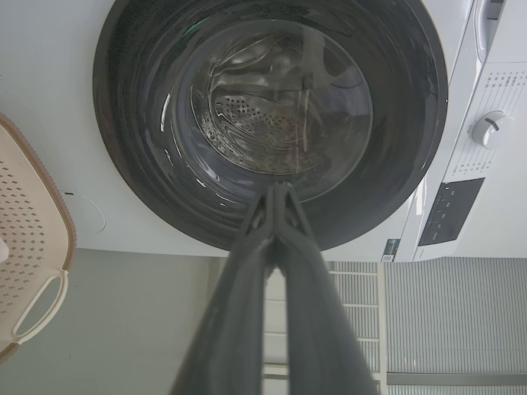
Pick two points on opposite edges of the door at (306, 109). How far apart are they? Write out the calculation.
Physical size ~ 48.9 cm
Edges: (95, 109), (446, 109)
Apparent size = 446 - 95 = 351 px
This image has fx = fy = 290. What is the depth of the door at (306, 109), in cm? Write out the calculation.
Distance = focal length * physical size / apparent size = 290 * 48.9 / 351 = 40.4 cm
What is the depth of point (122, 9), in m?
0.344
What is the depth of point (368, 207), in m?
0.485
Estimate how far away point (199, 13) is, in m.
0.359
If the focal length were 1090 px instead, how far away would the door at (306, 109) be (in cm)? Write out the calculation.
Distance = focal length * physical size / apparent size = 1090 * 48.9 / 351 = 151.9 cm
